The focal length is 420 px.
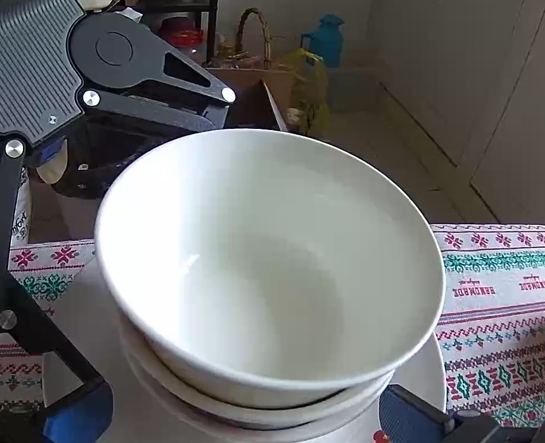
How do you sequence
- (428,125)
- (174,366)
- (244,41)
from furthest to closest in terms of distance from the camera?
1. (244,41)
2. (428,125)
3. (174,366)

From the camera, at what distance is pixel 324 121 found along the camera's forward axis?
1.253 m

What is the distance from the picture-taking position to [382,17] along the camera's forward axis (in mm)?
1589

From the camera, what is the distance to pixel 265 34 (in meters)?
1.307

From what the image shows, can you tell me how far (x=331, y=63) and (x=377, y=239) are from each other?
1.542m

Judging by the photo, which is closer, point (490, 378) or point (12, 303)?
point (12, 303)

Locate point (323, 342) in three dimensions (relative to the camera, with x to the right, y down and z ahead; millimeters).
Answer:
(17, 39, 135)

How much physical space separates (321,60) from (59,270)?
1091 millimetres

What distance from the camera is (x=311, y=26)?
1.653m

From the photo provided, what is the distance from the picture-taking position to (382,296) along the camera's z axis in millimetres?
134

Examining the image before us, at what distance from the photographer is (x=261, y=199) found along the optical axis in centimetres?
16.0

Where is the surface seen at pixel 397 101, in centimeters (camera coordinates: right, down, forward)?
(48.4, -47.7, 158.2)

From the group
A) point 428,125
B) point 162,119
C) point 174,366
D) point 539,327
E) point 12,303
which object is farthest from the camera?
point 428,125

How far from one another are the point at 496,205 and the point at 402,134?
534 mm

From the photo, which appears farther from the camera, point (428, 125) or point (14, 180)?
point (428, 125)

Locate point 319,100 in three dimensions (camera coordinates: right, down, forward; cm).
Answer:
(13.8, -35.3, 120.9)

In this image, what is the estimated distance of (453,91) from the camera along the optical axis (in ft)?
4.169

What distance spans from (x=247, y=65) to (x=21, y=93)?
1.191 metres

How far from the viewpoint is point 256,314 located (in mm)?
143

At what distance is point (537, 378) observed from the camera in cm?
23.8

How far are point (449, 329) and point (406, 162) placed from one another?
129.7 centimetres

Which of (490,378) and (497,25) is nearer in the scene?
(490,378)

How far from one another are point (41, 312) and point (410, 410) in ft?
0.419
